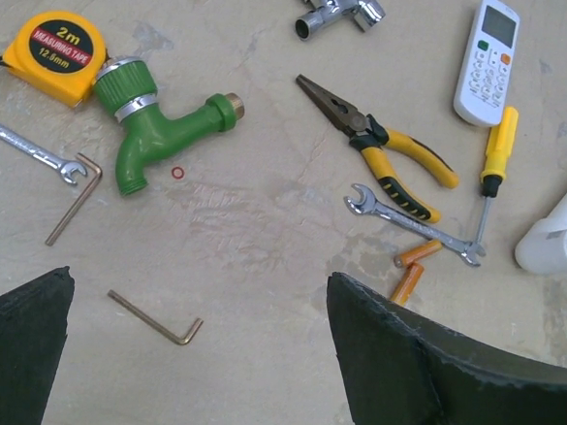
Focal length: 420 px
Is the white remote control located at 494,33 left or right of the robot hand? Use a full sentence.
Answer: To reach the white remote control located at 494,33, the hand has to go right.
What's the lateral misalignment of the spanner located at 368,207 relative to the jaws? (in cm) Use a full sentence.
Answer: The off-center distance of the spanner located at 368,207 from the gripper centerline is 12.5cm right.
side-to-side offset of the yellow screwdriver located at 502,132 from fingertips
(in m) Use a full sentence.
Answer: The lateral shift required before the jaws line up with the yellow screwdriver located at 502,132 is 0.266m right.
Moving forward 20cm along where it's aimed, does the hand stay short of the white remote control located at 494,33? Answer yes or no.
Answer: yes
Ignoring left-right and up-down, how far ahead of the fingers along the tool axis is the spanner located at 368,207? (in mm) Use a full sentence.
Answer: Along where the gripper points, the separation between its tips and the spanner located at 368,207 is 142mm.
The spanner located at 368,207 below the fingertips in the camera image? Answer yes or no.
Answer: No.
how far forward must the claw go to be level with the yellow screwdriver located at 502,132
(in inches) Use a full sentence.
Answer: The approach depth from the fingertips to the yellow screwdriver located at 502,132 is about 8.8in.
